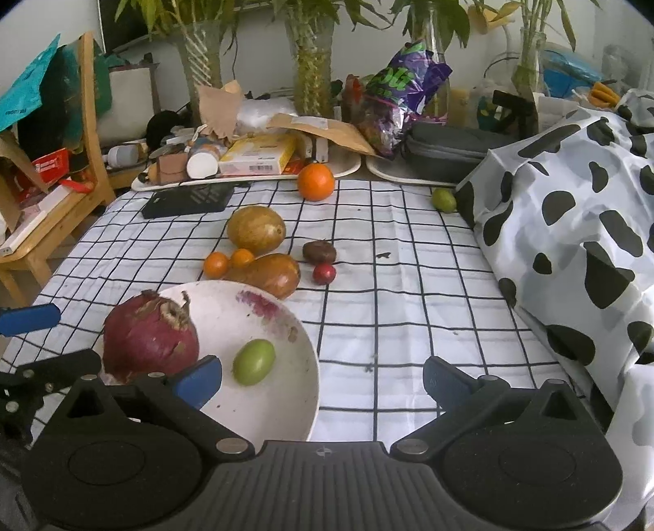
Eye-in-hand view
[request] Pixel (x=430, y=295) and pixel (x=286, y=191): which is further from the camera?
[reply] pixel (x=286, y=191)
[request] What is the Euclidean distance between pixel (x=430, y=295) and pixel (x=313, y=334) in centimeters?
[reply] 11.7
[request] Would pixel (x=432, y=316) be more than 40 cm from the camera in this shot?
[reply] nope
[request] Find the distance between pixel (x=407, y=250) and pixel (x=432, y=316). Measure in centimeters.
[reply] 9.2
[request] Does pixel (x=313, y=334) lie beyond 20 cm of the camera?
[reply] yep
